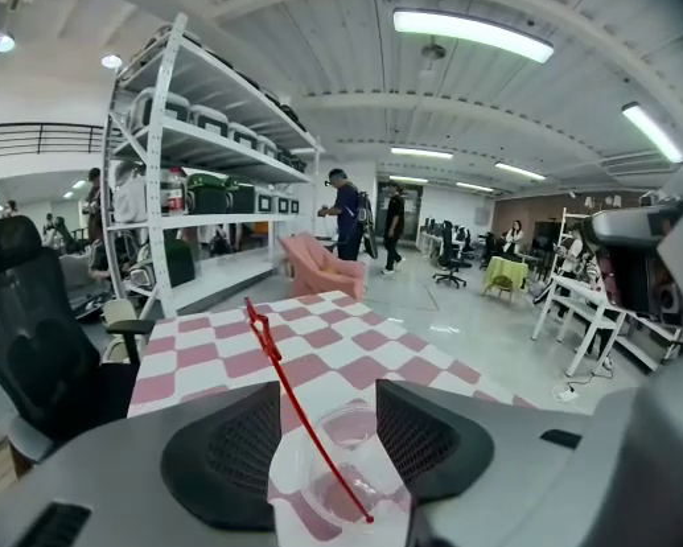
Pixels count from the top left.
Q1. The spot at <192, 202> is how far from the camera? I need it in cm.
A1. around 87.6 centimetres

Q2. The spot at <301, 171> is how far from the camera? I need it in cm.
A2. around 212.3 centimetres

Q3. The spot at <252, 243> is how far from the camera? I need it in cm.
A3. around 327.6 centimetres

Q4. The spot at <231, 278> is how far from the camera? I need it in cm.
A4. around 112.4 centimetres

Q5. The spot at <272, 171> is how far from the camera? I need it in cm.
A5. around 160.4 centimetres

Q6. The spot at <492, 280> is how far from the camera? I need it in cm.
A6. around 276.6 centimetres

